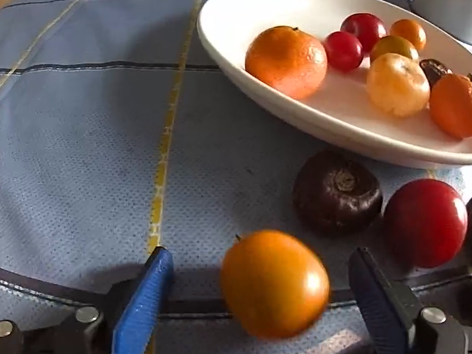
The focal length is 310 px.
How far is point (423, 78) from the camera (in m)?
0.17
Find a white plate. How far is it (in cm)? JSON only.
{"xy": [345, 111], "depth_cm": 18.6}
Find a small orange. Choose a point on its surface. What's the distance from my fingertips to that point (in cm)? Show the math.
Where the fingertips would meet: pixel (260, 256), depth: about 13.1 cm
Small orange: pixel (283, 57), depth: about 15.4 cm
Forward = object depth - fingertip depth = 15.4 - 13.1 = 2.3 cm
Right of the fingertips: about 1.2 cm
Down from the fingertips: about -9.6 cm
Total distance = sqrt(forward^2 + right^2 + down^2) = sqrt(2.3^2 + 1.2^2 + (-9.6)^2) = 9.9 cm
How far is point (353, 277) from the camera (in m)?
0.11
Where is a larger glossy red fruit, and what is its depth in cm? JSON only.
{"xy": [362, 25], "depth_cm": 21.5}
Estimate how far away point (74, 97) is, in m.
0.18
